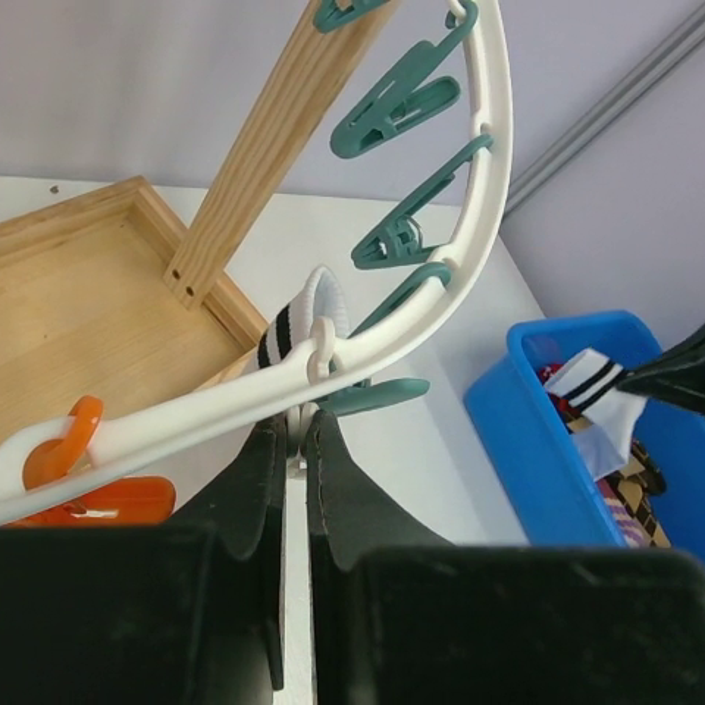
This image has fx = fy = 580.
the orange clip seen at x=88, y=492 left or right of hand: Left
